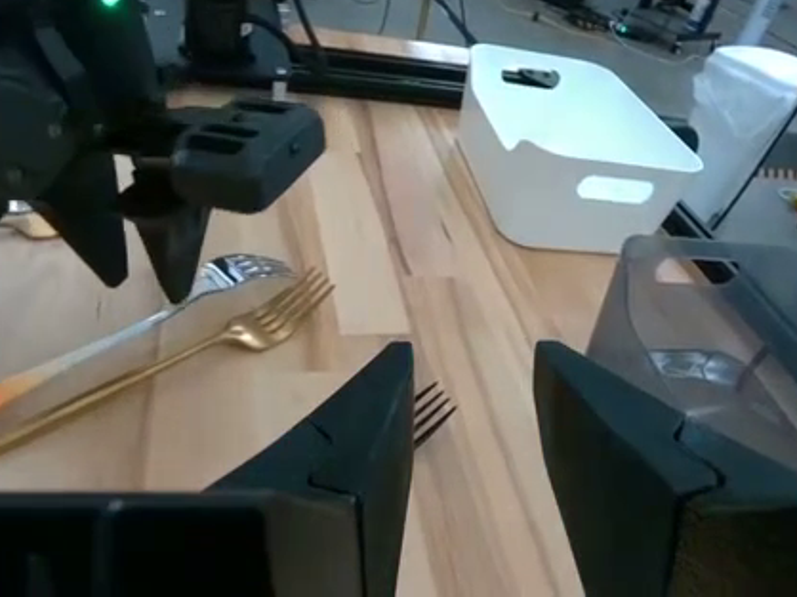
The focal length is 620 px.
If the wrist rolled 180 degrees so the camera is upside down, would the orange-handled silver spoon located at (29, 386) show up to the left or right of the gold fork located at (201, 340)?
right
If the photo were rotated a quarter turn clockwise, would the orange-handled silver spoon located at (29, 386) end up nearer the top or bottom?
top
